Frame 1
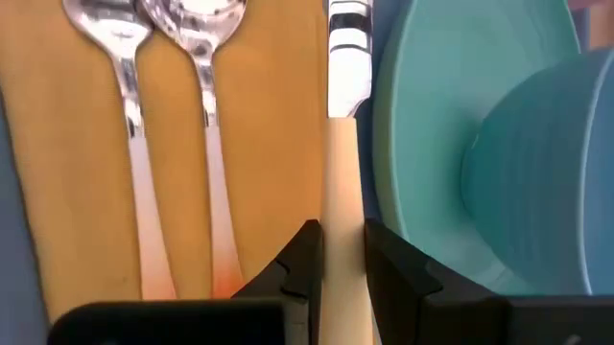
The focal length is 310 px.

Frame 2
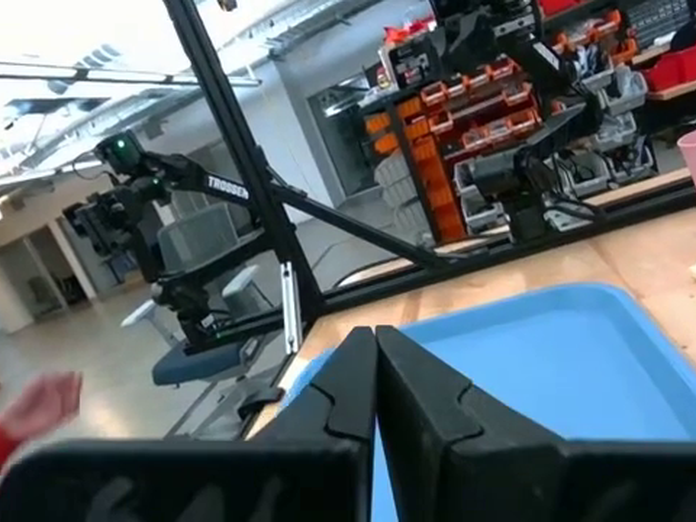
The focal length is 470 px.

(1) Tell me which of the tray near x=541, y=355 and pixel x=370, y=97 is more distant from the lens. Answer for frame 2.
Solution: pixel x=370, y=97
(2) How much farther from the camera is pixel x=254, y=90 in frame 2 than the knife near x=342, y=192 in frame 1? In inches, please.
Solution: 202.5in
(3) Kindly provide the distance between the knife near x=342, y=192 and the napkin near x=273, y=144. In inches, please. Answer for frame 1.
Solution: approx. 2.0in
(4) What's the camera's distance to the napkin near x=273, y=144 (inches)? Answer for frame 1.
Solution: approx. 5.3in
